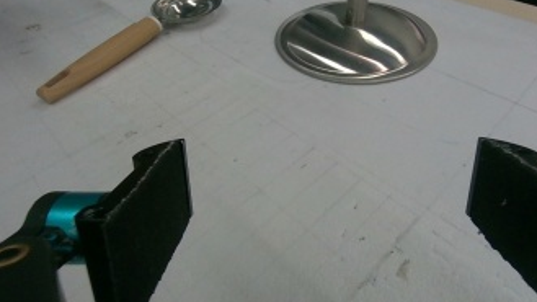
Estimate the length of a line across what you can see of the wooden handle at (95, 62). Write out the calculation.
Physical size ≈ 12.0 cm
Edge pixels: (43, 97), (157, 21)
Apparent size = √((157 - 43)² + (97 - 21)²) = 137 px
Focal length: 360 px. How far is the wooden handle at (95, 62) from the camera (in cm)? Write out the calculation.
Depth = focal length × physical size / apparent size = 360 × 12.0 / 137 = 31.5 cm
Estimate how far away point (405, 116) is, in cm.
25.1
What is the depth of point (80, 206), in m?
0.071
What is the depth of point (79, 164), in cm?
23.3
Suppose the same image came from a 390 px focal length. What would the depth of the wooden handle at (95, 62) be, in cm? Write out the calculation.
Depth = focal length × physical size / apparent size = 390 × 12.0 / 137 = 34.2 cm
